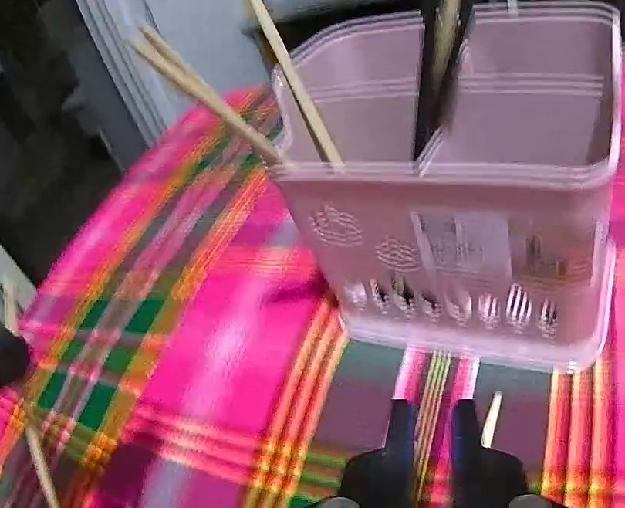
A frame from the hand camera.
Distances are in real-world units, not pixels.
The distance separating the spot at (161,401) and the spot at (131,133) is roughly 175.0 centimetres.
The camera is separated from the spot at (281,343) by 27.8 centimetres.
The extra depth of the spot at (131,133) over the spot at (482,371) is 158.7 centimetres.
